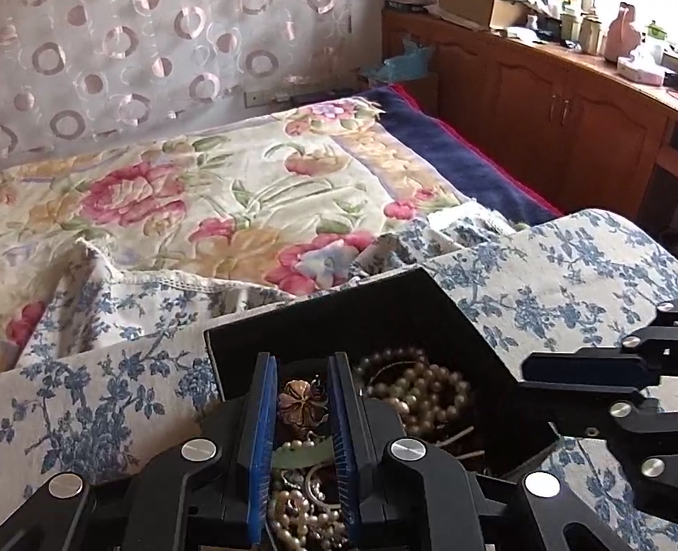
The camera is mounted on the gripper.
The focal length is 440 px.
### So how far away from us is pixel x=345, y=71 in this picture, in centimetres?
~202.8 centimetres

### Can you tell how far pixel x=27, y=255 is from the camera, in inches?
~30.6 inches

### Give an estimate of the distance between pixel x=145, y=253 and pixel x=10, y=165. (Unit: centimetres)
~141.5 centimetres

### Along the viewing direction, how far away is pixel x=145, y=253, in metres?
~0.796 metres

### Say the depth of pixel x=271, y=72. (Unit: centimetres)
~189.4 centimetres

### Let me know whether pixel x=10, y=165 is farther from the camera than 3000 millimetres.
Nope

